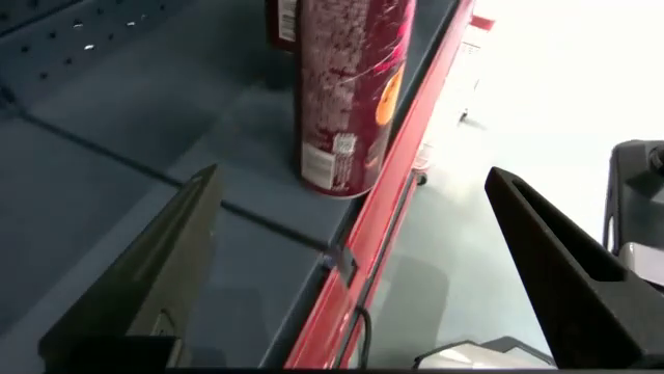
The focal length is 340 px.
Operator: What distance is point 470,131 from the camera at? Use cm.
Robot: Looks like 173.5cm.
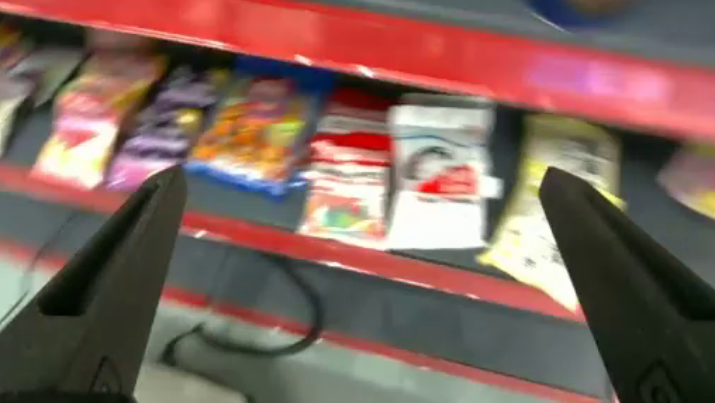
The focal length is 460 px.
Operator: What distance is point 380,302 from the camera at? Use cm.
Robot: Looks like 104.7cm.
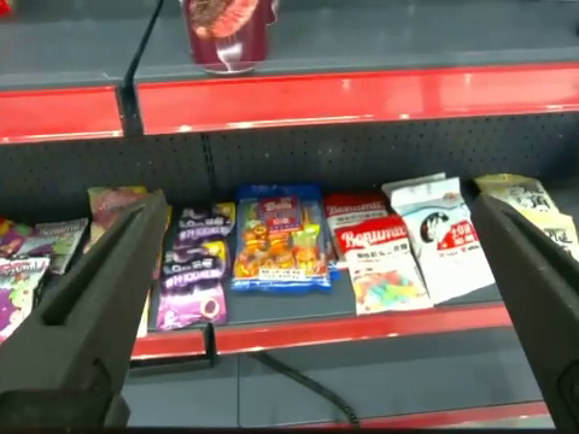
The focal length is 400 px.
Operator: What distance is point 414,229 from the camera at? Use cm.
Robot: Looks like 70.2cm.
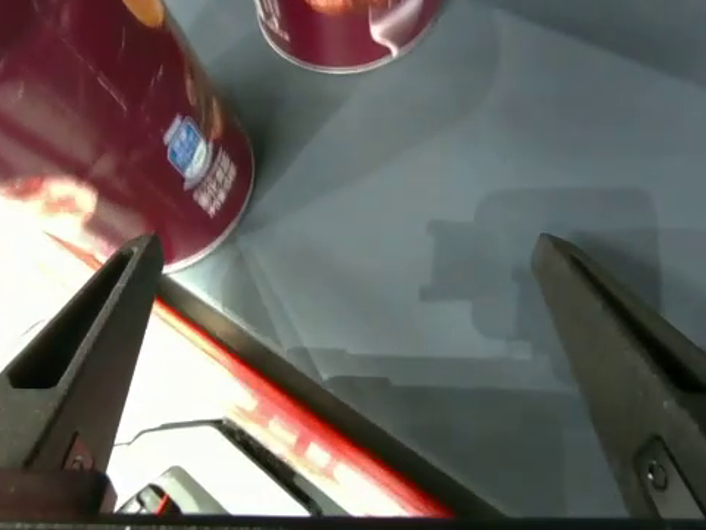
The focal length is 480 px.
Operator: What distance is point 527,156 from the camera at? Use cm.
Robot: Looks like 15.8cm.
